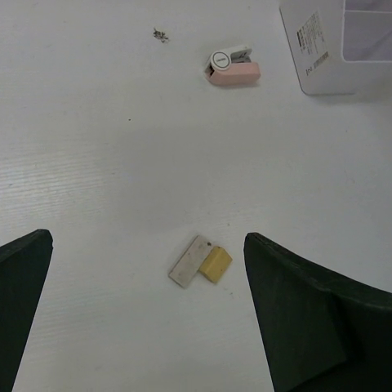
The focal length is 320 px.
What's the approach distance from the fingertips to the tan L-shaped block at (x=201, y=261) in cm? Digits only.
Answer: 7.7
What's the approach distance from the fingertips to the pale pink block at (x=234, y=71) in cm? Digits only.
Answer: 27.3
Looking at this frame, should the TCP go left to align with the tan L-shaped block at (x=201, y=261)? (Y/N)
Answer: N.
Does the direction the gripper faces take it within 5 cm of the pale pink block at (x=234, y=71)? (Y/N)
Answer: N.
